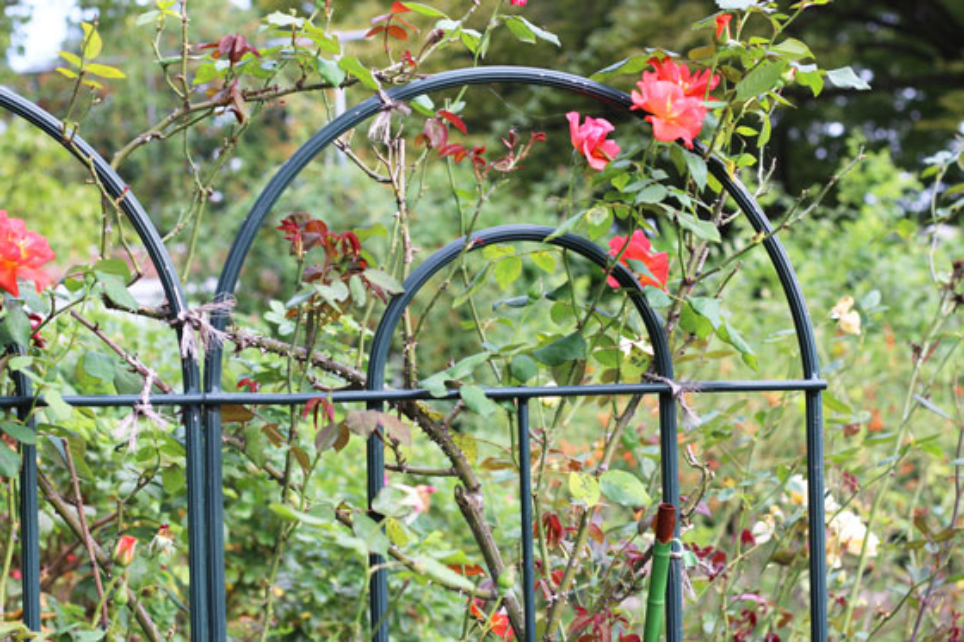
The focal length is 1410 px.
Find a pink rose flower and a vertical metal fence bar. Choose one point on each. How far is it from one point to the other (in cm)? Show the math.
Pink rose flower: pixel (642, 257), depth ≈ 124.0 cm
Vertical metal fence bar: pixel (28, 517), depth ≈ 115.9 cm
Difference in the image plane ≈ 55.8 cm
Depth difference = 124.0 - 115.9 = 8.1 cm
Straight-line distance = sqrt(difference in the image plane^2 + depth difference^2) = sqrt(55.8^2 + 8.1^2) = 56.4 cm
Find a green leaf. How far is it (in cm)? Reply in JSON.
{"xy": [453, 374], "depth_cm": 117.0}
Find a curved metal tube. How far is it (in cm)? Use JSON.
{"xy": [603, 98], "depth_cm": 124.0}
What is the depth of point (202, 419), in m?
1.184
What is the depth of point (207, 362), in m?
1.153
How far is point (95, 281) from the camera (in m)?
1.107
